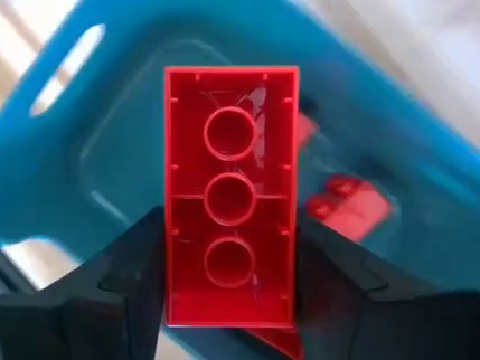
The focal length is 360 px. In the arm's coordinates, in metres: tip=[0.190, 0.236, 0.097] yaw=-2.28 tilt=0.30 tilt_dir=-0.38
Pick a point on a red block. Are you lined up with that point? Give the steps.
Red block: pixel (224, 258)
Where the gripper would land: (221, 222)
Gap right in the image ≈ 0.000 m
Gap up in the image ≈ -0.005 m
Image right, in the arm's axes = (cos(yaw), sin(yaw)) = (cos(-2.28), sin(-2.28)) = (-0.651, -0.759)
Image up, in the arm's axes = (-sin(yaw), cos(yaw)) = (0.759, -0.651)
Move = gap right * image right + gap up * image up = 0.000 * (-0.651, -0.759) + (-0.005) * (0.759, -0.651) = (-0.004, 0.003) m
New position = tip + move = (0.190, 0.236) + (-0.004, 0.003) = (0.186, 0.239) m
Distance to move = sqrt((-0.004)^2 + 0.003^2) = 0.005 m
Lined up (within 0.02 m)? 0.005 < 0.02, so yes
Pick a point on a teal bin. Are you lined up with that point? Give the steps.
Teal bin: pixel (67, 174)
Where the gripper would land: (221, 222)
Gap right in the image ≈ -0.088 m
Gap up in the image ≈ 0.004 m
Image right, in the arm's axes = (cos(yaw), sin(yaw)) = (cos(-2.28), sin(-2.28)) = (-0.651, -0.759)
Image up, in the arm's axes = (-sin(yaw), cos(yaw)) = (0.759, -0.651)
Move = gap right * image right + gap up * image up = -0.088 * (-0.651, -0.759) + 0.004 * (0.759, -0.651) = (0.060, 0.064) m
New position = tip + move = (0.190, 0.236) + (0.060, 0.064) = (0.250, 0.300) m
Distance to move = sqrt(0.060^2 + 0.064^2) = 0.088 m
Lined up (within 0.02 m)? 0.088 >= 0.02, so no
